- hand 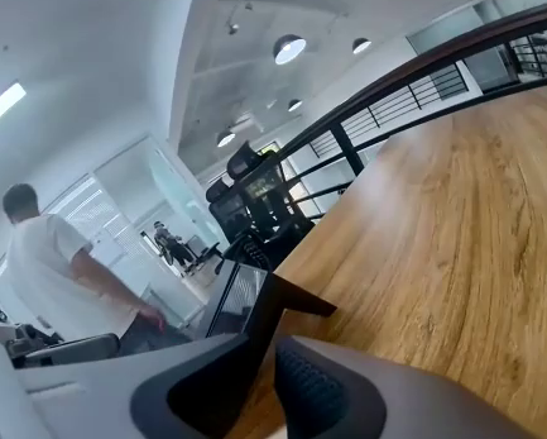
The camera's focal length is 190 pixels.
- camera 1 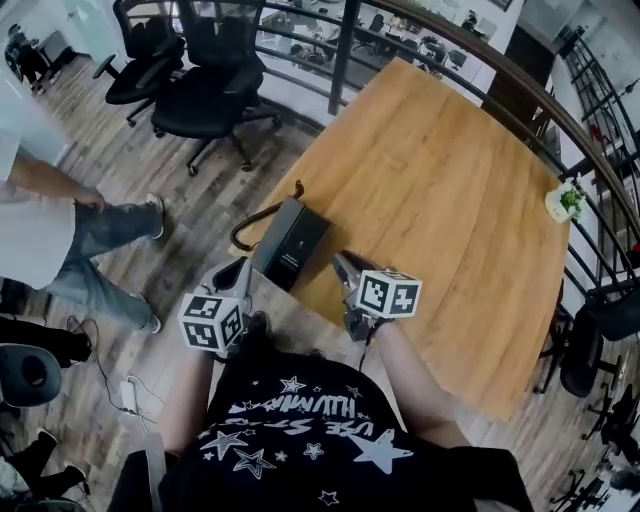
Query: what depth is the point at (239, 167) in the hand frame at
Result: Depth: 4.4ft.
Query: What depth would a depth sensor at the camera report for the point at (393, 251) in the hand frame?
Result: Somewhere near 0.7ft.
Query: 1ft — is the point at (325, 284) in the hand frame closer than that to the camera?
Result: yes
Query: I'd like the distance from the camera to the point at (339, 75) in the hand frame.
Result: It's 14.5ft away.
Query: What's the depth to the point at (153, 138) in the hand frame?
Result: It's 7.4ft away.
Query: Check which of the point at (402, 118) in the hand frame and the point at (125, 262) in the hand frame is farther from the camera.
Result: The point at (402, 118) in the hand frame lies farther out.
